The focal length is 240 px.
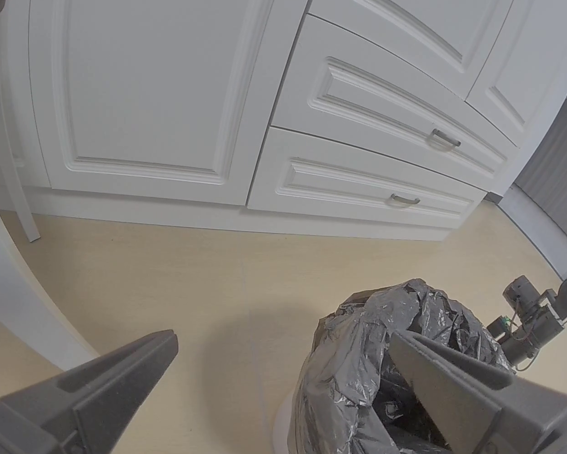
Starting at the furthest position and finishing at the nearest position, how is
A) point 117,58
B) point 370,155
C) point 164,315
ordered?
1. point 370,155
2. point 164,315
3. point 117,58

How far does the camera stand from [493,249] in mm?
990

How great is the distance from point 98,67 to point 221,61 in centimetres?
18.2

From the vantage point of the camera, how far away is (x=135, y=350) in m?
0.070

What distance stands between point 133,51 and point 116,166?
0.651 feet

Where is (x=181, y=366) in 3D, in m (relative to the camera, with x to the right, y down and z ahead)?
(-0.152, 0.210, 0.306)

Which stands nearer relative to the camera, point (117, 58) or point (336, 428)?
point (336, 428)

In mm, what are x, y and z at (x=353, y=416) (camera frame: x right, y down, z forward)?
(44, 118, 119)

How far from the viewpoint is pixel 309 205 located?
1.714 feet

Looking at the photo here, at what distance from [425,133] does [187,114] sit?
472 millimetres

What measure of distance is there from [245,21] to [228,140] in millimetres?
187

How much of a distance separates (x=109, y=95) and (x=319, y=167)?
389 millimetres

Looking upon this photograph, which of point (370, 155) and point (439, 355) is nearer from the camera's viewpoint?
point (439, 355)

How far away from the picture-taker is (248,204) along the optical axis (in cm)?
48.2

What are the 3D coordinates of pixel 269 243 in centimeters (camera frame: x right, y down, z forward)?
(-3.3, 3.8, 55.3)

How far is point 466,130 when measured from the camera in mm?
453

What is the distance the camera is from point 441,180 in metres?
0.561

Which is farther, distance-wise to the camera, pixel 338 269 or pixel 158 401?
pixel 338 269

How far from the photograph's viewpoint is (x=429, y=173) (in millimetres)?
530

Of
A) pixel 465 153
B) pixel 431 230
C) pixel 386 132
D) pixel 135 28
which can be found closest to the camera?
pixel 135 28

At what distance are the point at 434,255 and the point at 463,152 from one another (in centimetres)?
38.6

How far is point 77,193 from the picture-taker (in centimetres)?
37.2

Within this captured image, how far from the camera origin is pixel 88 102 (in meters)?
0.266
